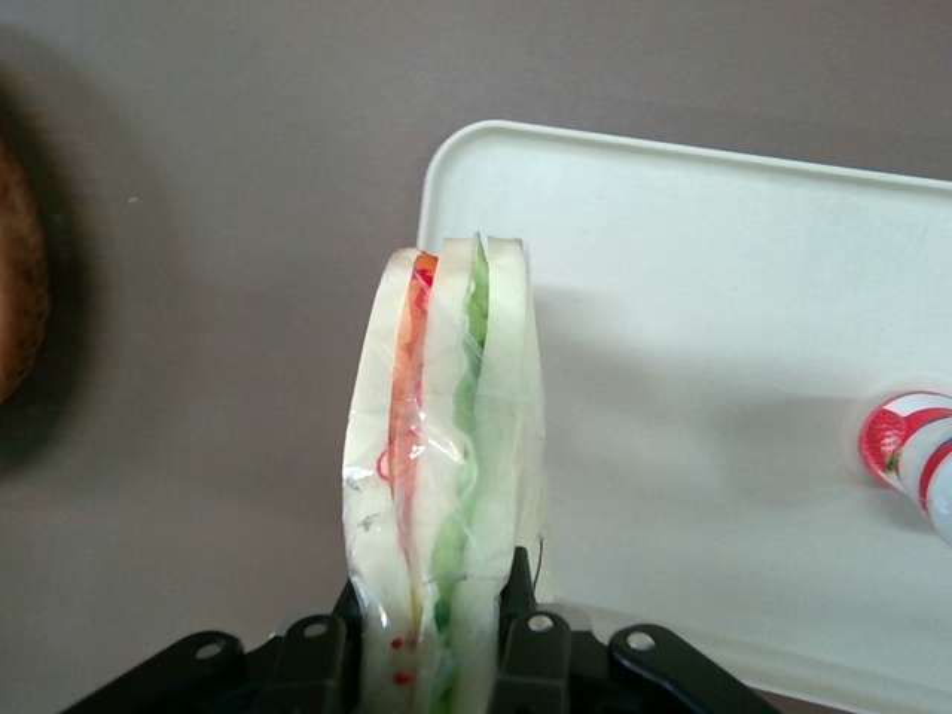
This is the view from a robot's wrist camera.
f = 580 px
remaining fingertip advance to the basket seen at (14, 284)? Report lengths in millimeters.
Still 138 mm.
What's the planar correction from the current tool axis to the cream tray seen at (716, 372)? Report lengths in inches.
It's 5.1 in to the right and 1.1 in up.
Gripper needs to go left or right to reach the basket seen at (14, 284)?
Confirmed: left.
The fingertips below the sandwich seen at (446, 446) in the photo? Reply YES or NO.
YES.
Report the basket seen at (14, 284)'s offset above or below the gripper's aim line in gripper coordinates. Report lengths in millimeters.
The TCP, moving up or down in the gripper's own frame to center on the basket seen at (14, 284), needs to go 71 mm up.
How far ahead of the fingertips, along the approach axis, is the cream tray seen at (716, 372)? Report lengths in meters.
0.127 m from the fingertips.
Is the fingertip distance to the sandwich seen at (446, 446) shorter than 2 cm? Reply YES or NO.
NO.
